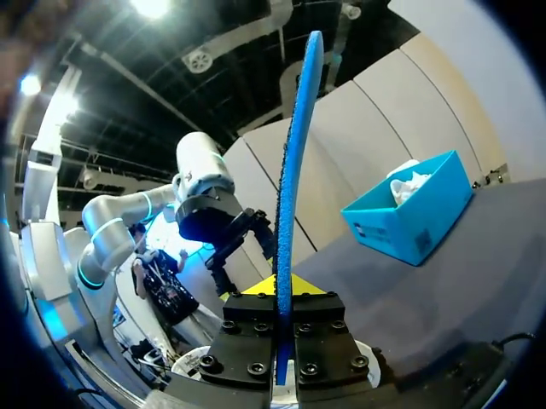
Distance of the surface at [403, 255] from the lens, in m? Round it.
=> 0.3
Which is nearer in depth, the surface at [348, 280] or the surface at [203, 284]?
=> surface at [348, 280]
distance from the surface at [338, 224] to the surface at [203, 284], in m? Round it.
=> 1.6
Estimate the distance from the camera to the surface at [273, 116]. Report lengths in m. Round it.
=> 5.3
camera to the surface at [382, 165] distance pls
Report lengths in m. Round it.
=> 1.7
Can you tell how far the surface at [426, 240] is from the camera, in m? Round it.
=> 0.3
